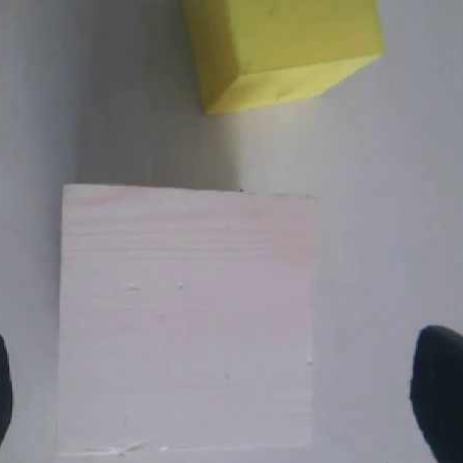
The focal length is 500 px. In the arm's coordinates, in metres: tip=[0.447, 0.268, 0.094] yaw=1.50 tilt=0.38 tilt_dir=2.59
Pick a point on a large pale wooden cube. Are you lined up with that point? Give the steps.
Large pale wooden cube: at (188, 313)
Going straight down, the gripper lands at: (184, 328)
Error right in the image ≈ 0.002 m
Error up in the image ≈ 0.004 m
Image right, in the arm's axes = (cos(yaw), sin(yaw)) = (cos(1.50), sin(1.50)) = (0.071, 0.997)
Image up, in the arm's axes = (-sin(yaw), cos(yaw)) = (-0.997, 0.071)
Move = error right × image right + error up × image up = 0.002 × (0.071, 0.997) + 0.004 × (-0.997, 0.071) = (-0.004, 0.002) m
New position = tip + move = (0.447, 0.268) + (-0.004, 0.002) = (0.443, 0.270) m
Length of the move = √((-0.004)² + 0.002²) = 0.004 m
Lined up (within 0.02 m)? 0.004 < 0.02, so yes
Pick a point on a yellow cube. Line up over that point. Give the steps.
Yellow cube: at (263, 51)
Going straight down, the gripper lands at: (184, 328)
Error right in the image ≈ 0.031 m
Error up in the image ≈ 0.096 m
Image right, in the arm's axes = (cos(yaw), sin(yaw)) = (cos(1.50), sin(1.50)) = (0.071, 0.997)
Image up, in the arm's axes = (-sin(yaw), cos(yaw)) = (-0.997, 0.071)
Move = error right × image right + error up × image up = 0.031 × (0.071, 0.997) + 0.096 × (-0.997, 0.071) = (-0.094, 0.038) m
New position = tip + move = (0.447, 0.268) + (-0.094, 0.038) = (0.353, 0.306) m
Length of the move = √((-0.094)² + 0.038²) = 0.101 m
Lined up before moving (within 0.02 m)? 0.101 ≥ 0.02, so no
